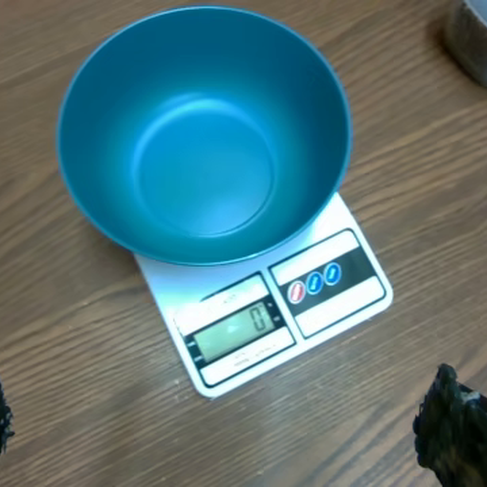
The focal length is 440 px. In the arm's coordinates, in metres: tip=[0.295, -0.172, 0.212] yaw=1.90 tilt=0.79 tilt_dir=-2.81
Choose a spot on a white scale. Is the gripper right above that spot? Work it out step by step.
White scale: at (252, 310)
Spot straight below the gripper: (219, 397)
Gap right in the picture ≈ 0.022 m
Gap up in the picture ≈ 0.056 m
Picture right, in the arm's axes = (cos(yaw), sin(yaw)) = (cos(1.90), sin(1.90)) = (-0.323, 0.946)
Picture up, in the arm's axes = (-sin(yaw), cos(yaw)) = (-0.946, -0.323)
Move = gap right * picture right + gap up * picture up = 0.022 * (-0.323, 0.946) + 0.056 * (-0.946, -0.323) = (-0.060, 0.003) m
Target = tip + move = (0.295, -0.172) + (-0.060, 0.003) = (0.235, -0.169) m
Length of the move = sqrt((-0.060)^2 + 0.003^2) = 0.060 m
Lined up (within 0.02 m)? 0.060 >= 0.02, so no
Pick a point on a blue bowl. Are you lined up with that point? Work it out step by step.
Blue bowl: at (207, 134)
Spot straight below the gripper: (219, 397)
Gap right in the picture ≈ -0.010 m
Gap up in the picture ≈ 0.181 m
Picture right, in the arm's axes = (cos(yaw), sin(yaw)) = (cos(1.90), sin(1.90)) = (-0.323, 0.946)
Picture up, in the arm's axes = (-sin(yaw), cos(yaw)) = (-0.946, -0.323)
Move = gap right * picture right + gap up * picture up = -0.010 * (-0.323, 0.946) + 0.181 * (-0.946, -0.323) = (-0.168, -0.068) m
Target = tip + move = (0.295, -0.172) + (-0.168, -0.068) = (0.127, -0.240) m
Length of the move = sqrt((-0.168)^2 + (-0.068)^2) = 0.181 m
Lined up (within 0.02 m)? 0.181 >= 0.02, so no
